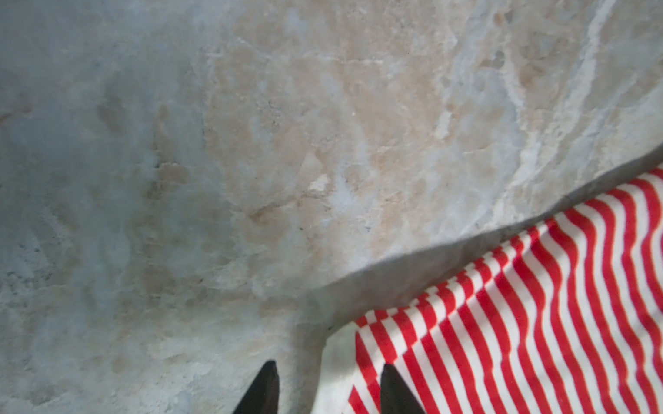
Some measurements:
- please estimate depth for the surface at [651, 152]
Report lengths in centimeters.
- 12.7 cm.
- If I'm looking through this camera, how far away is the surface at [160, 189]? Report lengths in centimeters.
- 11.2 cm.
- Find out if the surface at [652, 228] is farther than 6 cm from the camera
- Yes.
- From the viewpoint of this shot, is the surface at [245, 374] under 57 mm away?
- No.
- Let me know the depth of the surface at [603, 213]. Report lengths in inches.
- 4.9 in.
